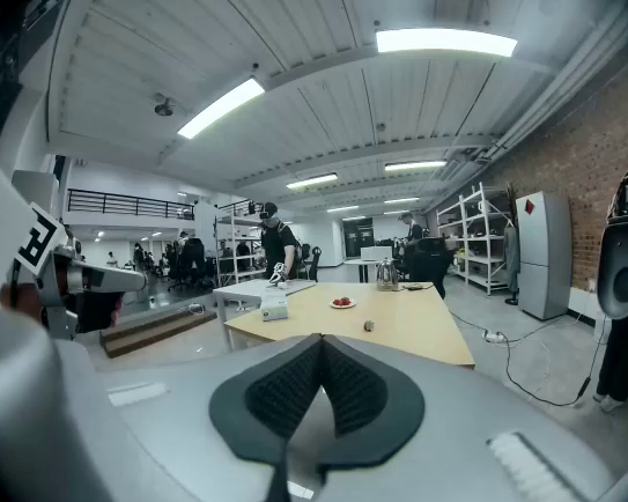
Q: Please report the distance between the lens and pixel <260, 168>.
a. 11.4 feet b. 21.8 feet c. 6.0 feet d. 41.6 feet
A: a.
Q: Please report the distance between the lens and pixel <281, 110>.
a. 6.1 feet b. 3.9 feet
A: a.
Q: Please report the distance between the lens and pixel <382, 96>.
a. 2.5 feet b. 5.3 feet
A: b.
